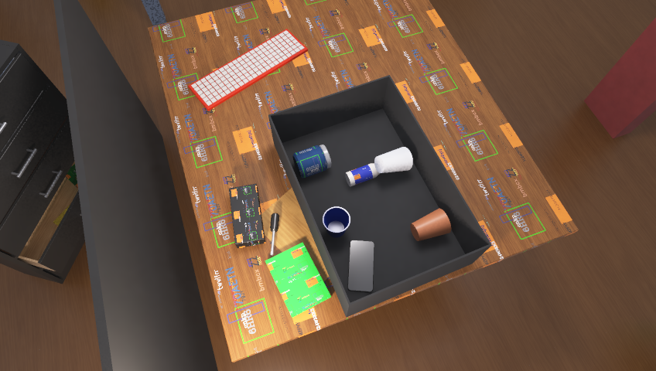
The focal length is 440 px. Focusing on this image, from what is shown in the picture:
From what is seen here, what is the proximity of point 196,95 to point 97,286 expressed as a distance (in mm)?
790

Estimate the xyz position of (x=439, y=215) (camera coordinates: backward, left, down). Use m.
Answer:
(-1.265, -0.322, 0.086)

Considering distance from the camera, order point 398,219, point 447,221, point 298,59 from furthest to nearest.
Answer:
point 298,59, point 398,219, point 447,221

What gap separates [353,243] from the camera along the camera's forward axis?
1.296 meters

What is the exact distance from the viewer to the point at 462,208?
1205mm

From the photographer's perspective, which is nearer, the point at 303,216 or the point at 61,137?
the point at 303,216

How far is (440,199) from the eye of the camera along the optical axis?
1.321m

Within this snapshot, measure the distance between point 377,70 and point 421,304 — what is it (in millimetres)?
1016

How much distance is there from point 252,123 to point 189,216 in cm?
80.5

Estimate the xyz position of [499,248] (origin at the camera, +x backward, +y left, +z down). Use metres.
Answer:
(-1.303, -0.507, 0.187)

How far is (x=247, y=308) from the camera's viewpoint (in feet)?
4.015

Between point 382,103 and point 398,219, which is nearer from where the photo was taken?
point 398,219

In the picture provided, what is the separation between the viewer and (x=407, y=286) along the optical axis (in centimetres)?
116.3

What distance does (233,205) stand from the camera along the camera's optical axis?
131.7cm

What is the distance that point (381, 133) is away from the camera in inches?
58.04

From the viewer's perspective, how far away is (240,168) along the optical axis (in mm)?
1417

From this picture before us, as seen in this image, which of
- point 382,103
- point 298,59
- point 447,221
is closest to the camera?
point 447,221

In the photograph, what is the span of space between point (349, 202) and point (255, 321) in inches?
17.40

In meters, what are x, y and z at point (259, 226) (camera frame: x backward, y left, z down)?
(-1.288, 0.200, 0.119)

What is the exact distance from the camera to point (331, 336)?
1856 mm

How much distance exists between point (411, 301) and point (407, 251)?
71.3 cm

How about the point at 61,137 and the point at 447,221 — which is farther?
the point at 61,137

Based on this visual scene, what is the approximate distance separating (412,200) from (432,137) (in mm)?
246
